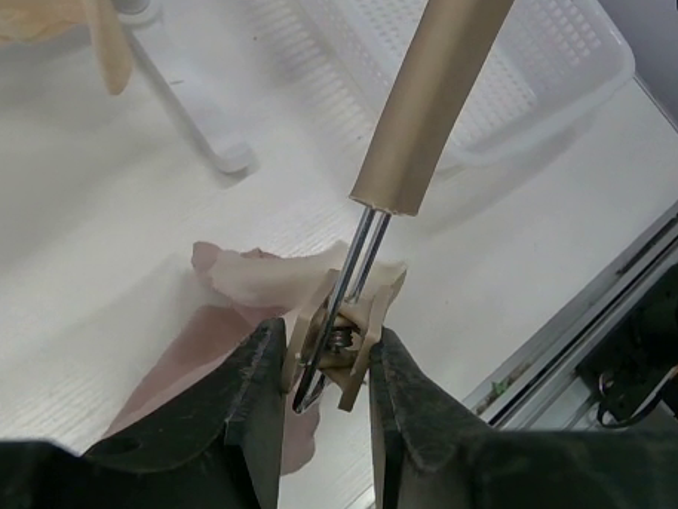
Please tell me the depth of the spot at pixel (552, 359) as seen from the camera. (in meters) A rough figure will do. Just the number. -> 0.57
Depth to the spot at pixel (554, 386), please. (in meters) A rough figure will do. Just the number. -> 0.56
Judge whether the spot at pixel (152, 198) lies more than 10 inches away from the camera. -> yes
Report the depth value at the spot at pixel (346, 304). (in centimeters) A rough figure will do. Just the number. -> 14
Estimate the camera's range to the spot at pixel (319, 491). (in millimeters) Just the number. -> 463
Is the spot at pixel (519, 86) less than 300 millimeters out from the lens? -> no
